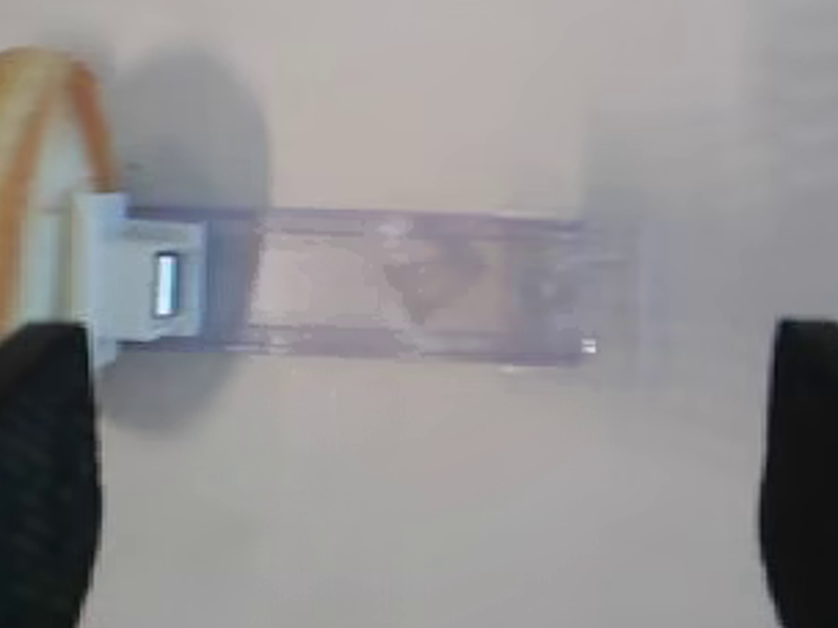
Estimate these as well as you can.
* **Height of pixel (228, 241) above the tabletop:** 0 mm
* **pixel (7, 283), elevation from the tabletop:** 91 mm
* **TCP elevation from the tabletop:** 190 mm
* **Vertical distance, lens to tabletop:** 312 mm
